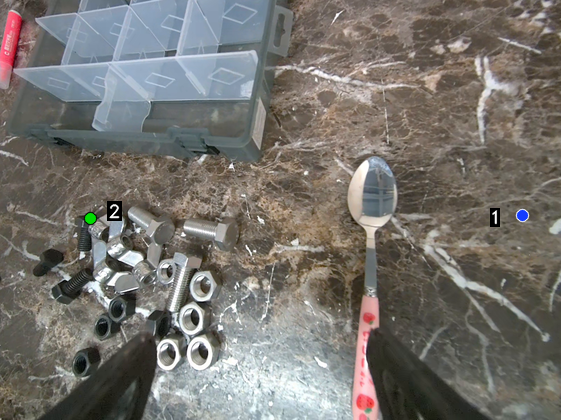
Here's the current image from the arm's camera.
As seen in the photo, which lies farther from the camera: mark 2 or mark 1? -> Mark 2
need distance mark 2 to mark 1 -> Approx. 0.374 m
